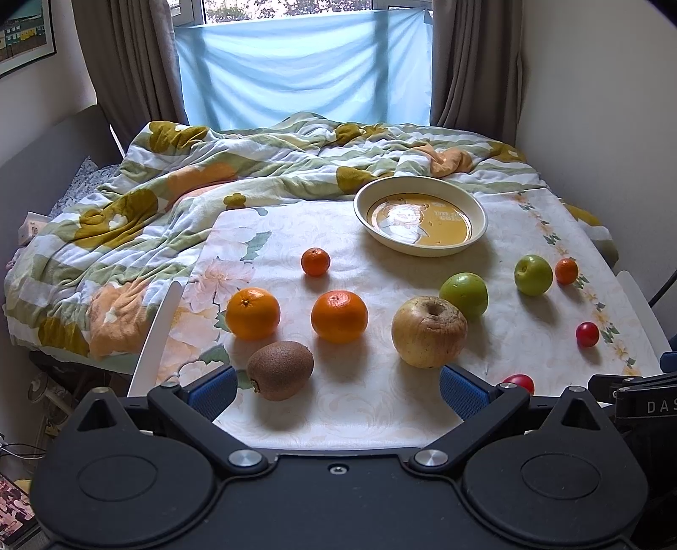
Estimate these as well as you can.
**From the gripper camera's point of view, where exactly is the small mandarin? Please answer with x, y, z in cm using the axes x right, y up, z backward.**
-2.7, 4.1, -38.0

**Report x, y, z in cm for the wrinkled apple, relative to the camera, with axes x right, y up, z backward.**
7.8, -3.0, -26.1

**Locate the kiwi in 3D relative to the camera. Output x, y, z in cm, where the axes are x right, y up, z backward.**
-5.1, -6.5, -26.7

